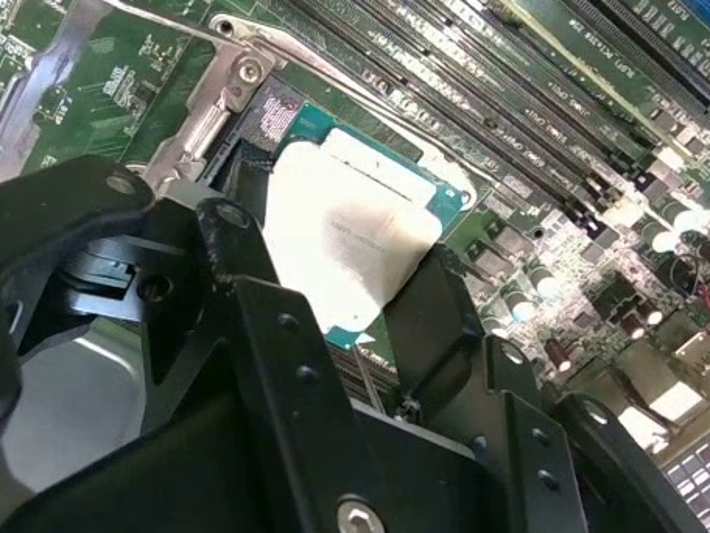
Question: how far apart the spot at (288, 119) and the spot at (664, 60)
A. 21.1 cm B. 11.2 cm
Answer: B

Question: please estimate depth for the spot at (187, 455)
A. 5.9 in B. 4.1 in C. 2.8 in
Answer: C

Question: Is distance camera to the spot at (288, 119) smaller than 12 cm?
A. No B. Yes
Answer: A

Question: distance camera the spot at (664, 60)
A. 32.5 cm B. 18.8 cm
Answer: B

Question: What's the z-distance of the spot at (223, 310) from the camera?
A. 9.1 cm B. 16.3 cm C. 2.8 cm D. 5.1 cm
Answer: A

